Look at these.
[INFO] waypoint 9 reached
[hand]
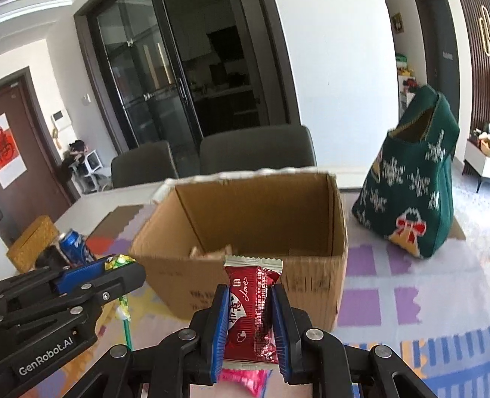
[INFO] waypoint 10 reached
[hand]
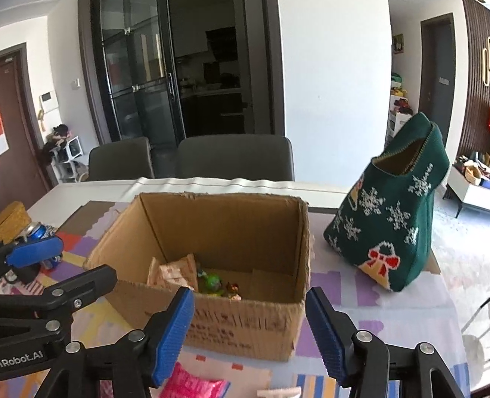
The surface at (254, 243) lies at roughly 316 millimeters from the camera.
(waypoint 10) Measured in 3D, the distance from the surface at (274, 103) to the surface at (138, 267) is 1159 millimeters.
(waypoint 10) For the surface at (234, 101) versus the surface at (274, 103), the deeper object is the surface at (234, 101).
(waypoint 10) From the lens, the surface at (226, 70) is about 3172 millimeters away.
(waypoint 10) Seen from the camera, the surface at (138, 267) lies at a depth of 300 millimeters.
